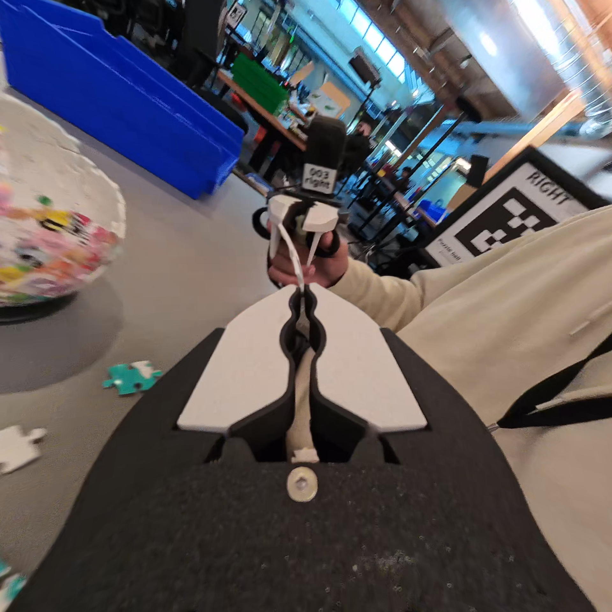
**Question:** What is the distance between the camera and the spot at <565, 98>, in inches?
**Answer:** 120.0 in.

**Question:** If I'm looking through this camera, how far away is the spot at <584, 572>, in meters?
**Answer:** 0.181 m.

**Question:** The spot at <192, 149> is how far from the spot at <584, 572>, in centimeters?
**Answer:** 60.3 cm.

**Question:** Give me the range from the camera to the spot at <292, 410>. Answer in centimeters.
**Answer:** 7.3 cm.

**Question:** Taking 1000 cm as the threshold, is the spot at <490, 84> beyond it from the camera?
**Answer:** No.

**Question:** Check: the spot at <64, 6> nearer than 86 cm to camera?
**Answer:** Yes.

